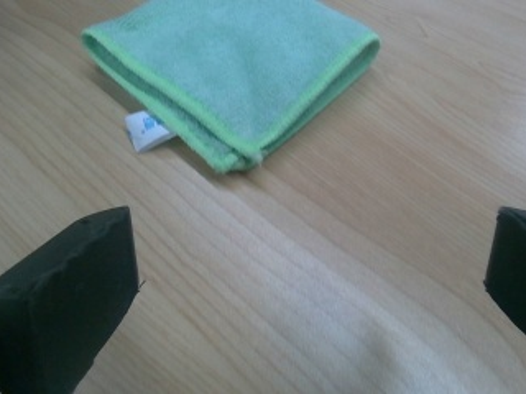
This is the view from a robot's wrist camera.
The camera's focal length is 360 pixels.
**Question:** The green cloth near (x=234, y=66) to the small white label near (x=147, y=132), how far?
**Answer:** about 5.7 centimeters

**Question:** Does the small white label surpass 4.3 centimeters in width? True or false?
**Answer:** false

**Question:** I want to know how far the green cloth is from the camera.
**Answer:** about 18.9 centimeters

